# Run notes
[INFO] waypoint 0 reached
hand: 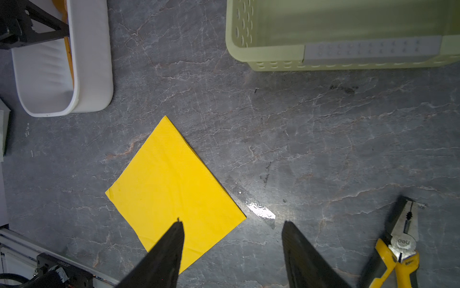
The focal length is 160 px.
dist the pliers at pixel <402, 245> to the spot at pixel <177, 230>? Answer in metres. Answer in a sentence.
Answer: The actual distance between the pliers at pixel <402, 245> and the spot at pixel <177, 230> is close to 0.232 m.
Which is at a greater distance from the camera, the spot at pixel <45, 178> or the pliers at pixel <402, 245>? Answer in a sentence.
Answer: Between the spot at pixel <45, 178> and the pliers at pixel <402, 245>, the one lying at greater depth is the spot at pixel <45, 178>.
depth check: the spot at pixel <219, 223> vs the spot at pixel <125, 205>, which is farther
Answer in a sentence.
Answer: When the spot at pixel <219, 223> and the spot at pixel <125, 205> are compared by camera distance, the farther is the spot at pixel <125, 205>.
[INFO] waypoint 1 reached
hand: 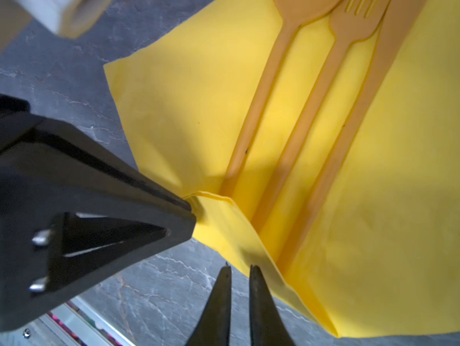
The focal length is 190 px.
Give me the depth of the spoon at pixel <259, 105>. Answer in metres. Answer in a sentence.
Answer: The distance from the camera to the spoon at pixel <259, 105> is 0.112 m.
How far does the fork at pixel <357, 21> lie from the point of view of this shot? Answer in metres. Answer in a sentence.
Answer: The camera depth at the fork at pixel <357, 21> is 0.090 m.
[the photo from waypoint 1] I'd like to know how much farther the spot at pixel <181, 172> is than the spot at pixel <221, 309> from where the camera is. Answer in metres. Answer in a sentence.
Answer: The depth of the spot at pixel <181, 172> exceeds that of the spot at pixel <221, 309> by 0.067 m.
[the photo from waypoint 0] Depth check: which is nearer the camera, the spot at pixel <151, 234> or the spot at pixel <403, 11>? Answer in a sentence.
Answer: In the depth comparison of the spot at pixel <151, 234> and the spot at pixel <403, 11>, the closer one is the spot at pixel <403, 11>.
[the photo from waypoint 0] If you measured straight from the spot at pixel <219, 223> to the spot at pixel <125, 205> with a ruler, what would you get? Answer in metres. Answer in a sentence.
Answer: Between the spot at pixel <219, 223> and the spot at pixel <125, 205>, the distance is 0.195 m.
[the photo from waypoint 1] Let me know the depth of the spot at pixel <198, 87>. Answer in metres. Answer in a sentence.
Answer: The estimated depth of the spot at pixel <198, 87> from the camera is 0.126 m.
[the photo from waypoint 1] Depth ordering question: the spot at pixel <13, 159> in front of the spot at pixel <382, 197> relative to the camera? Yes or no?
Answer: Yes.
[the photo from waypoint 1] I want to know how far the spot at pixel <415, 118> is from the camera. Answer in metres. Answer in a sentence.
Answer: Judging by eye, the spot at pixel <415, 118> is 0.087 m from the camera.
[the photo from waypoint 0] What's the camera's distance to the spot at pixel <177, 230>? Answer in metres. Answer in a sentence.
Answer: From where the picture was taken, the spot at pixel <177, 230> is about 0.085 m away.
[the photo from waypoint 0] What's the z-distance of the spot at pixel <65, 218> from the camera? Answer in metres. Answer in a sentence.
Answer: From the lens, the spot at pixel <65, 218> is about 0.382 m away.
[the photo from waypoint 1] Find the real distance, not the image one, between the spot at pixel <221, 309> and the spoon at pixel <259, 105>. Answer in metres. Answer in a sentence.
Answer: Measured in 3D, the distance from the spot at pixel <221, 309> to the spoon at pixel <259, 105> is 0.094 m.
